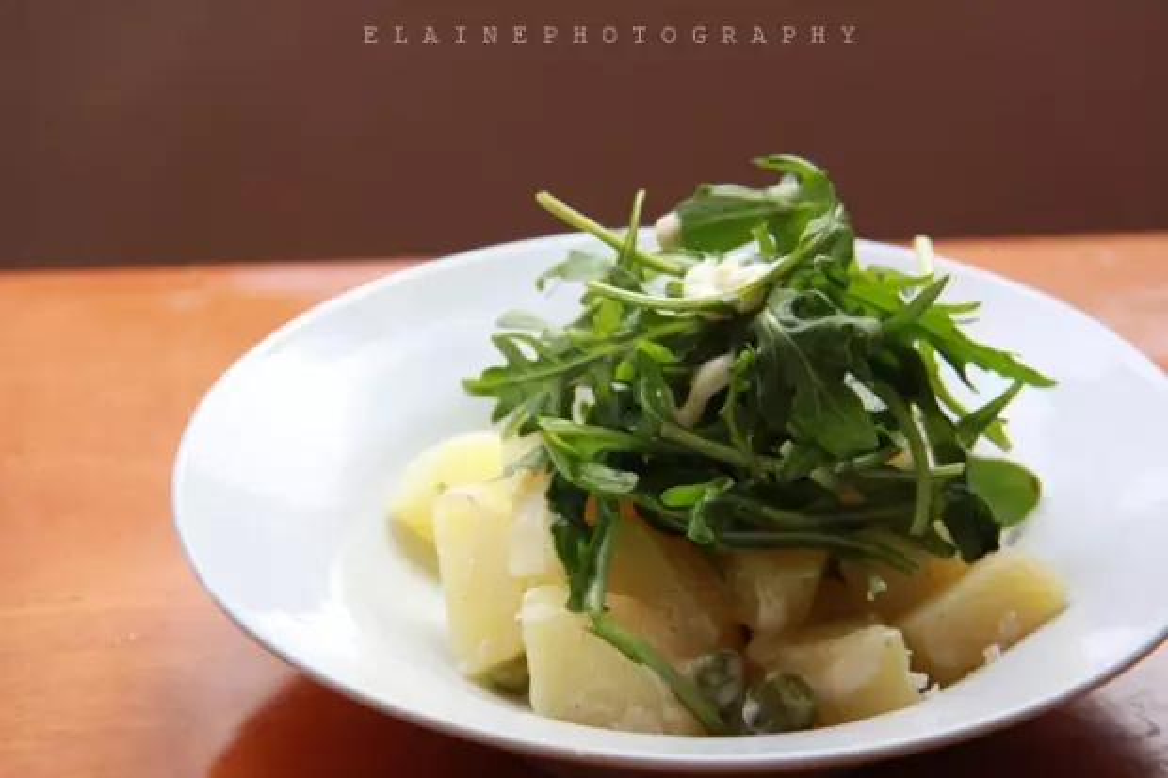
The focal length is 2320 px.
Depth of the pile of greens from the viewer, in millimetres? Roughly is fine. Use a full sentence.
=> In camera coordinates, the pile of greens has a depth of 471 millimeters.
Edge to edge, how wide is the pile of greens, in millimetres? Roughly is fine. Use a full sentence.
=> The width across the pile of greens works out to 120 millimeters.
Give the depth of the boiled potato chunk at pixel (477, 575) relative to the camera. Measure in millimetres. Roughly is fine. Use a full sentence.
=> From the lens, the boiled potato chunk at pixel (477, 575) is about 486 millimeters away.
